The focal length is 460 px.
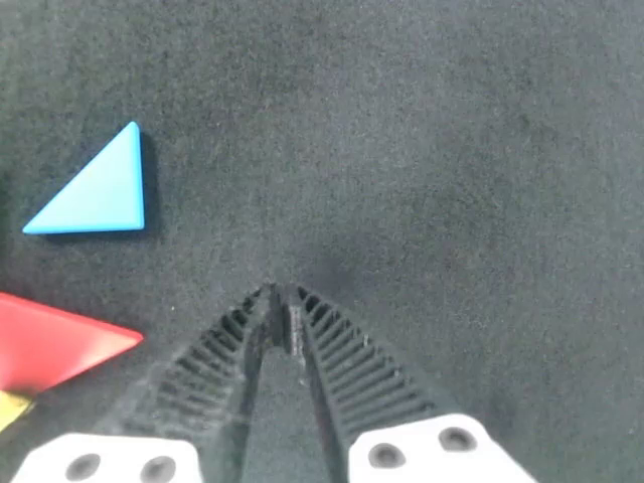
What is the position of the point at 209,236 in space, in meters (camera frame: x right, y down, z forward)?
(-0.037, 0.001, 0.157)

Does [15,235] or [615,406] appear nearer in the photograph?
[15,235]

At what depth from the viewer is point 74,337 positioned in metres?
0.146

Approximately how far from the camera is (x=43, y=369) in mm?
145

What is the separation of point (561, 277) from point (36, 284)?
0.189 m

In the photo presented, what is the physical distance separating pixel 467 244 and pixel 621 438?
0.104 m

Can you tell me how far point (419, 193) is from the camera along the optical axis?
0.558 ft

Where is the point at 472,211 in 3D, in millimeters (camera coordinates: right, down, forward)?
(59, -9, 174)

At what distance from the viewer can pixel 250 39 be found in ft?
0.524

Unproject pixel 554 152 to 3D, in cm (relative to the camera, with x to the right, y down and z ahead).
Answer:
(9.4, -3.2, 18.0)

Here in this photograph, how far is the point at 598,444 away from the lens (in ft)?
0.599

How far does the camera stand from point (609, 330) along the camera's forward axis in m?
0.184

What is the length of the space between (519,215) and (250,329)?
0.121 m

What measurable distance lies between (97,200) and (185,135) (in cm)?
3.6

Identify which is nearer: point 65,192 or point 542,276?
point 65,192

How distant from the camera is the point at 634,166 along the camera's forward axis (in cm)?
18.6

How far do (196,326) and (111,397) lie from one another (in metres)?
0.036

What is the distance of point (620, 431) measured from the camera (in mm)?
184

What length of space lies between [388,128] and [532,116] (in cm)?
5.9

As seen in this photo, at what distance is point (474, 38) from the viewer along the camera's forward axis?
17.4 cm
